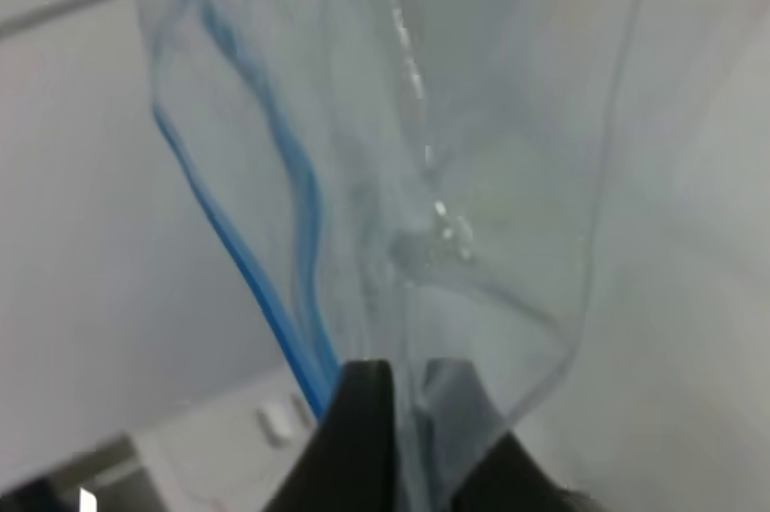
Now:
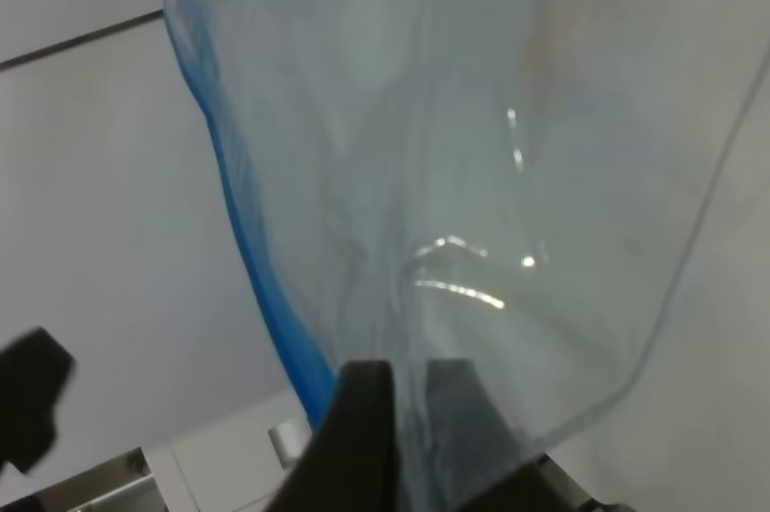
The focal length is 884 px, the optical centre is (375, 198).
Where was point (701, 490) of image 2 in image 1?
[646, 481]
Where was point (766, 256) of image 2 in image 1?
[692, 253]
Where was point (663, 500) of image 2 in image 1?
[614, 489]
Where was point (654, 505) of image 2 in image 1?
[606, 493]
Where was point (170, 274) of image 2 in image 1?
[127, 266]
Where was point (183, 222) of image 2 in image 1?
[138, 213]
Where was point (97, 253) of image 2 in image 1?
[51, 247]
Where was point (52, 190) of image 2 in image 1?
[1, 184]
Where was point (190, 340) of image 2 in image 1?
[151, 331]
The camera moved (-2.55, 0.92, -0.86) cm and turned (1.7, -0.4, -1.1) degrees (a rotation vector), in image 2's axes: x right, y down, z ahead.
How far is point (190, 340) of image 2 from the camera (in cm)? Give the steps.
Same point in image 1: (151, 331)
Lens distortion: small
Corrected for the turn = (151, 331) rotated by (-1.7, 0.4, 1.1) degrees = (154, 353)
Disparity in x = 154 - 190 = -36 px
Pixels from centre = 154 - 375 = -221 px
Depth = (focal length × move right - pixels from centre × move ahead) / disparity = (884 × (-2.55) - (-221) × (-0.86)) / (-36) = (-2254.2 - 190.06) / (-36) = -2444.26 / (-36) = 67.9 cm
